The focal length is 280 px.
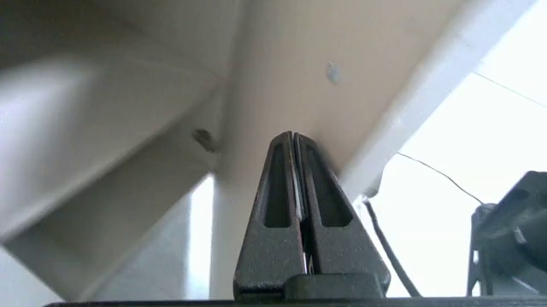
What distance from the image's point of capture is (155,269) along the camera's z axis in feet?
2.254

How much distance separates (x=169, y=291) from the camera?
67.2cm

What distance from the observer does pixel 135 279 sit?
2.160ft

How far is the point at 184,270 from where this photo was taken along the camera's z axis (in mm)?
710

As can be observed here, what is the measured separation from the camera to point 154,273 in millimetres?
681
